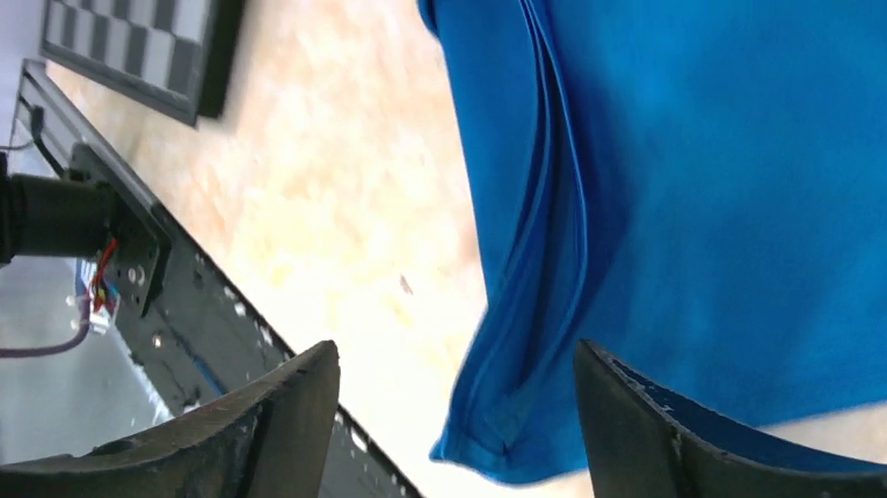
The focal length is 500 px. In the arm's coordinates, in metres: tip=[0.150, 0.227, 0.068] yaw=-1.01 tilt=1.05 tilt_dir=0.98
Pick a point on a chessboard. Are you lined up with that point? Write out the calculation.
Chessboard: pixel (150, 46)
Spot straight below the gripper: (545, 338)
Gap right in the image: about -0.290 m
Gap up in the image: about 0.193 m
Image right, in the arm's axes = (cos(yaw), sin(yaw)) = (cos(-1.01), sin(-1.01)) = (0.532, -0.847)
Image up, in the arm's axes = (-sin(yaw), cos(yaw)) = (0.847, 0.532)
Move = gap right * image right + gap up * image up = -0.290 * (0.532, -0.847) + 0.193 * (0.847, 0.532) = (0.009, 0.348) m
New position = tip + move = (0.150, 0.227) + (0.009, 0.348) = (0.159, 0.575) m
Distance to move = sqrt(0.009^2 + 0.348^2) = 0.348 m
Lined up (within 0.02 m)? 0.348 >= 0.02, so no
